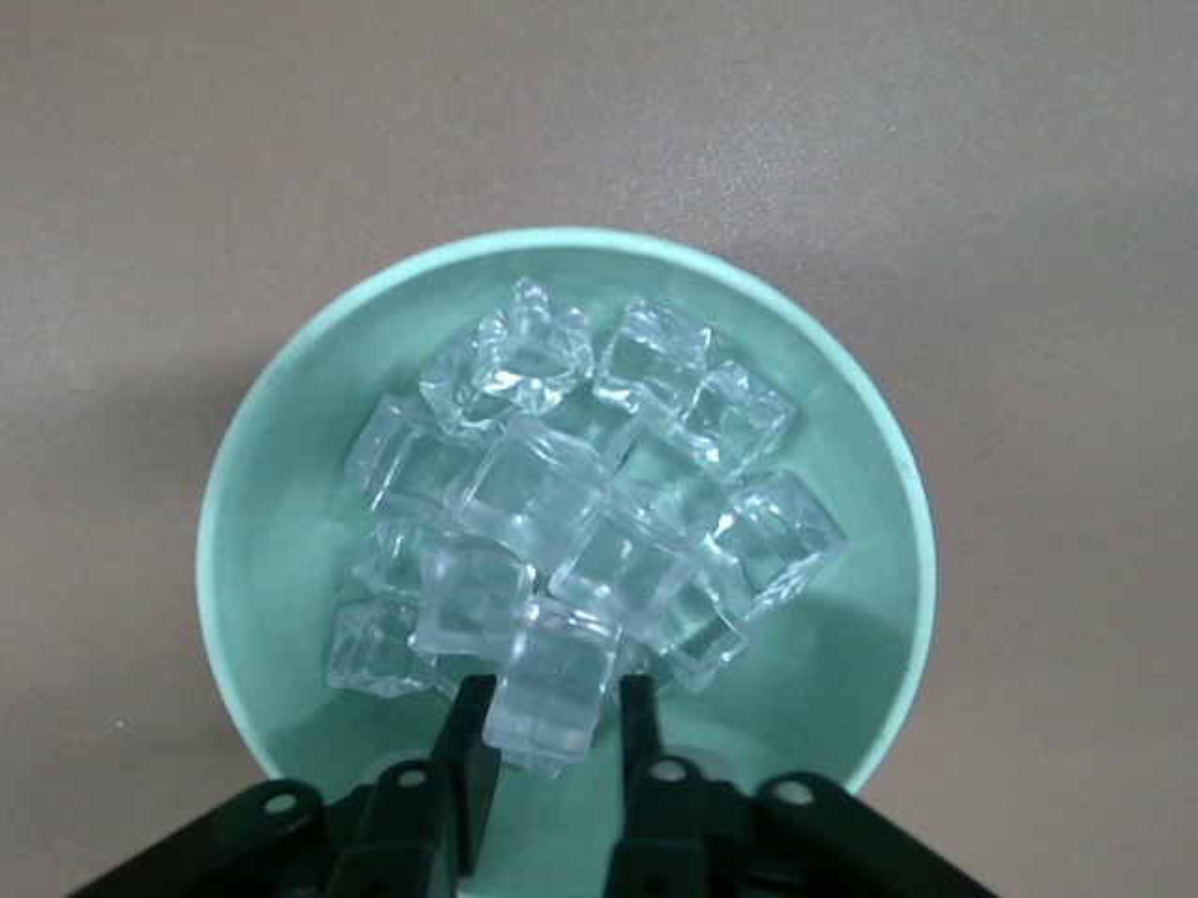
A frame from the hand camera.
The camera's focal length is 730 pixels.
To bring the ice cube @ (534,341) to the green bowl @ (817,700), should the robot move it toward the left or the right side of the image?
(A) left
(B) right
B
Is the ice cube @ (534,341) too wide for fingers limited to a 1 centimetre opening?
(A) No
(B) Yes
B
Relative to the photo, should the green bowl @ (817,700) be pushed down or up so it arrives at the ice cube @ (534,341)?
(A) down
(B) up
B
